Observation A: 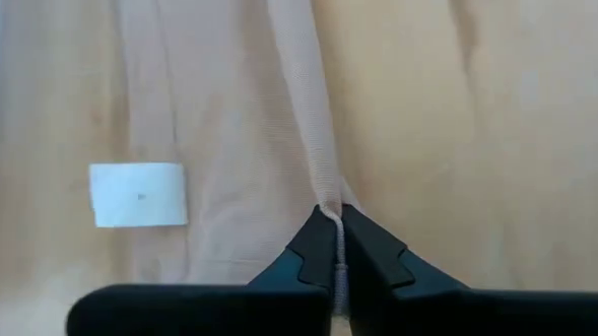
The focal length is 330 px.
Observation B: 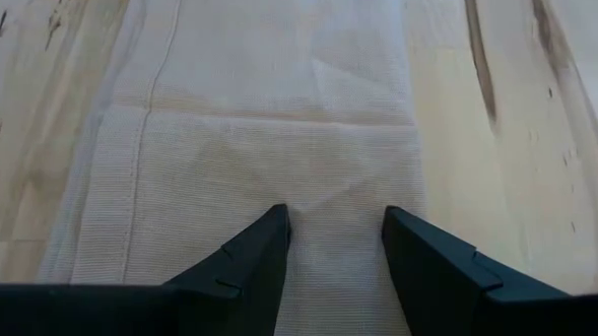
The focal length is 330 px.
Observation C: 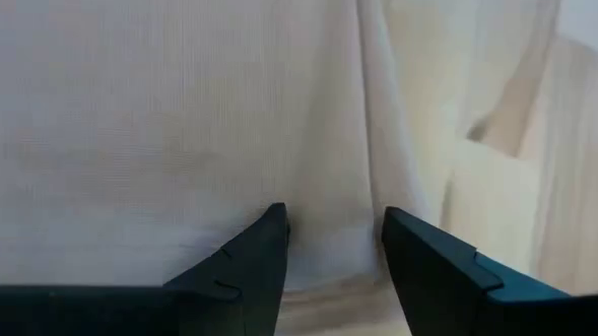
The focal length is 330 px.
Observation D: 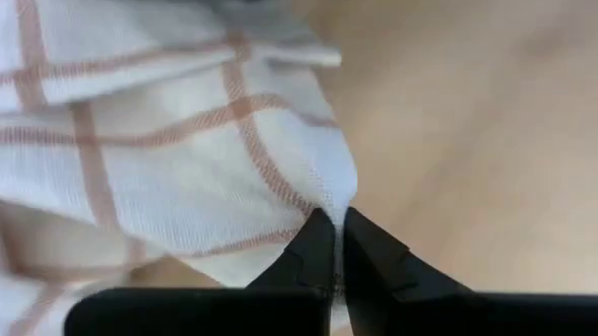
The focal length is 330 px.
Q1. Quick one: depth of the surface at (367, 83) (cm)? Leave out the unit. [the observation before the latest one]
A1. 12.0

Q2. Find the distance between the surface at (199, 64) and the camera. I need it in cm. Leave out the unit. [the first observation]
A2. 15.7

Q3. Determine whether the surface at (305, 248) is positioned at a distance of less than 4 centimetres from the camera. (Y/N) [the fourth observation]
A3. N

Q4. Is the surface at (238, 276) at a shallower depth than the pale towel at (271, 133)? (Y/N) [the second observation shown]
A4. Y

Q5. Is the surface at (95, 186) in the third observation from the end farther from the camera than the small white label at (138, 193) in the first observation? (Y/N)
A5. N

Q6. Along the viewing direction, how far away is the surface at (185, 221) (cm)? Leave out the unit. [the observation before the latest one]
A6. 10.4

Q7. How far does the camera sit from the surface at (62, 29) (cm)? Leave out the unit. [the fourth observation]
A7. 15.4

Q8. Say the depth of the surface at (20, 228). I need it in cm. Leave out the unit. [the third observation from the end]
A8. 10.1

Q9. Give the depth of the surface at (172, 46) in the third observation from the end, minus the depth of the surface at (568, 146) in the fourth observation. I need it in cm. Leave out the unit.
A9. -5.8

